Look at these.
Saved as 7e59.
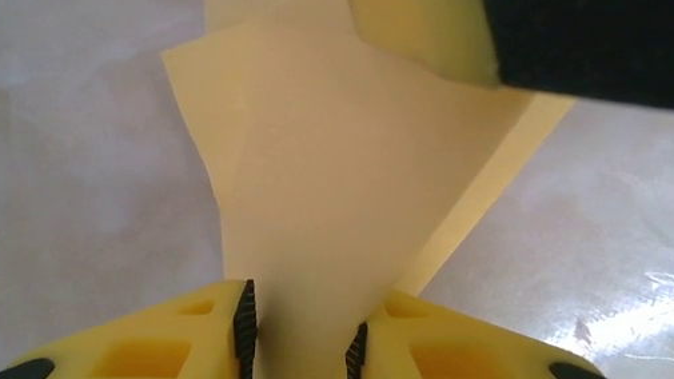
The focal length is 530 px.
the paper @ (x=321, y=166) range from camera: 10.4 cm
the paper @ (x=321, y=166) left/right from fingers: 0.4 cm to the right
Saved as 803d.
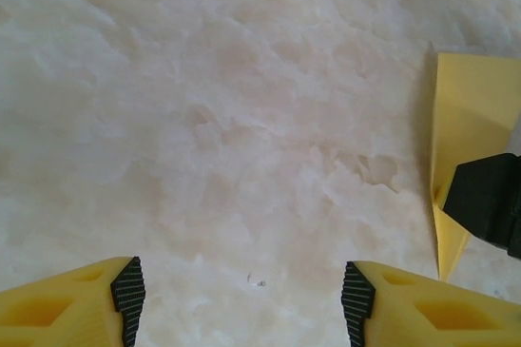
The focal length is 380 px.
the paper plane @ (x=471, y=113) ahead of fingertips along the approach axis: 23.3 cm
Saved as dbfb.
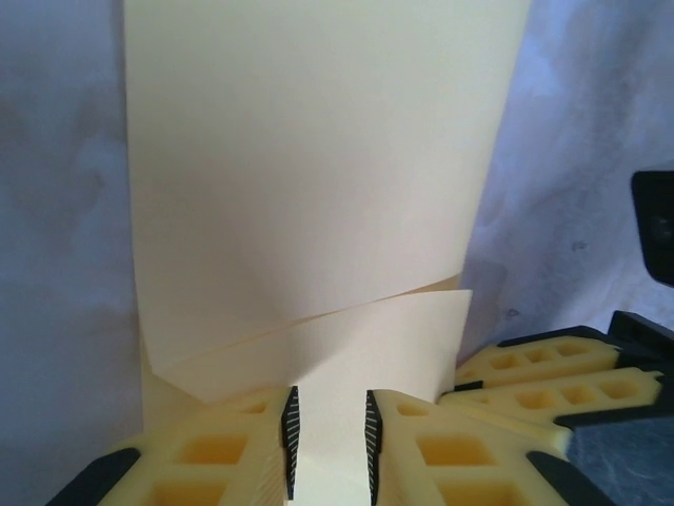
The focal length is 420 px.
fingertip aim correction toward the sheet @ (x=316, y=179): 0.4 cm to the left / 4.7 cm up
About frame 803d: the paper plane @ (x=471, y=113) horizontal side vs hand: Right
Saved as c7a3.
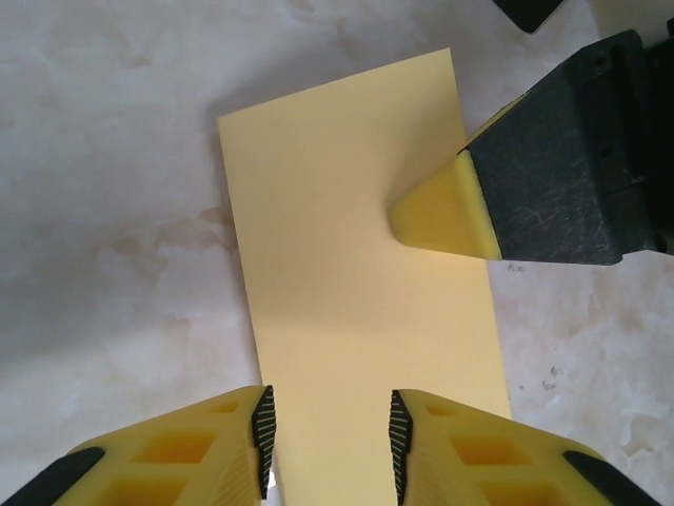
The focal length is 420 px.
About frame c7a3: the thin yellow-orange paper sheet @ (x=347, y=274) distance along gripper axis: 7.8 cm
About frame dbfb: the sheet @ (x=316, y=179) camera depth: 9.0 cm
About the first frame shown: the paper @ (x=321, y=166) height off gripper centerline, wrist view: 1.8 cm up
